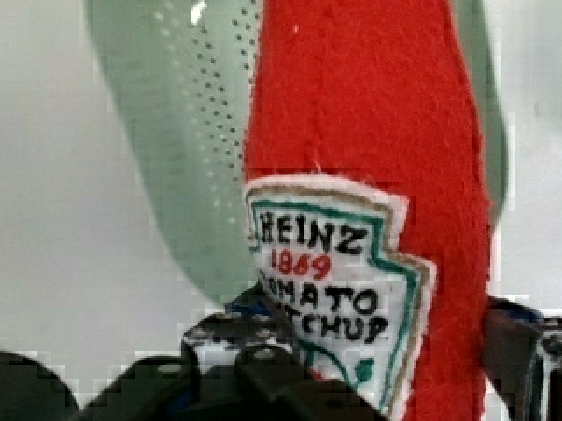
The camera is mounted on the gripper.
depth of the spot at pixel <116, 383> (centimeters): 10.0
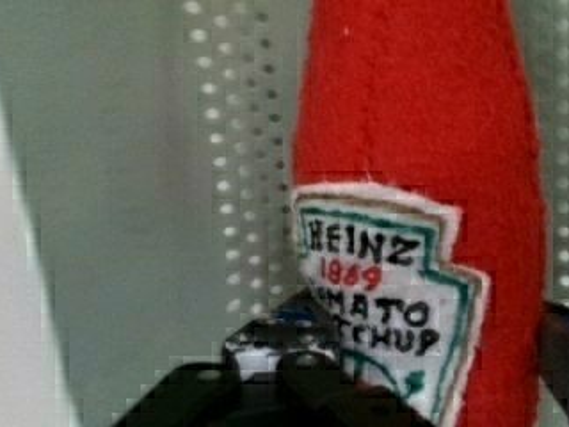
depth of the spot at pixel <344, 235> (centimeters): 12.5
